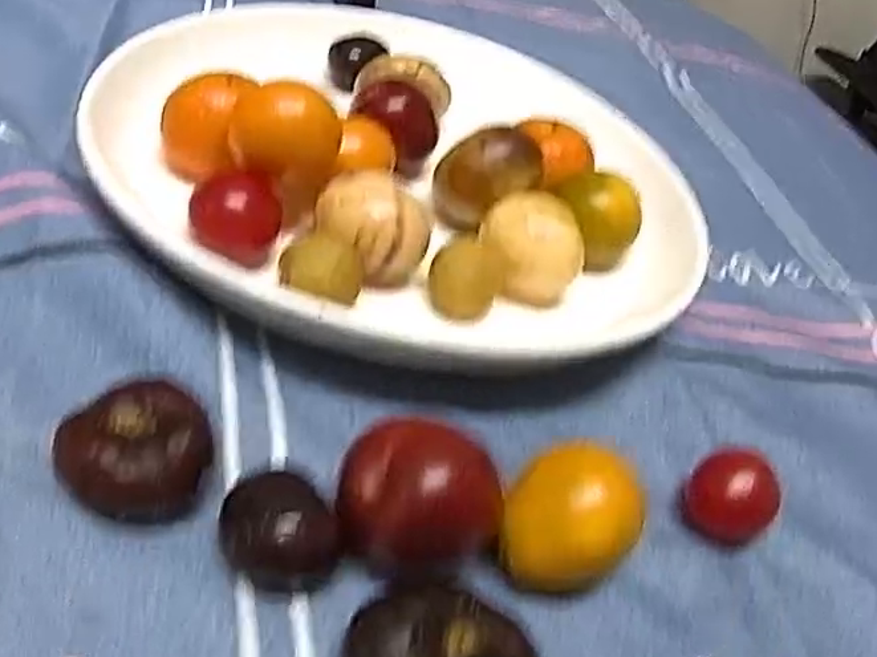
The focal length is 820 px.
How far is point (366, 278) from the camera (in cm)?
27.2
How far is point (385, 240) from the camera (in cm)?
25.7
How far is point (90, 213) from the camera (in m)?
0.255
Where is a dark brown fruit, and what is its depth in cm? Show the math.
Position in the image: (275, 520)
Edges: (218, 530), (338, 530)
Span in pixels = 338 − 218 = 120 px
Actual span ≈ 2.9 cm
Distance from the camera = focal length × actual span ÷ span in pixels = 820 × 2.9 ÷ 120 = 19.8 cm
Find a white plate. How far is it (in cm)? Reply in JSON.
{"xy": [275, 41], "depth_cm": 36.0}
